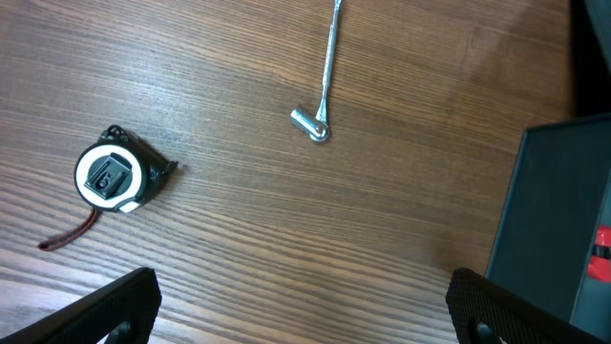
Counting only the direction the gripper points, the L-shaped metal key @ (327, 66) is ahead of the jaw tips by 8 inches.
Projected onto the approach axis, the distance from the fingertips to the black-and-white tape measure @ (115, 177) comes to 5 inches.
Measured left/right from the fingertips, the black-and-white tape measure @ (115, 177) sits 5 inches left.
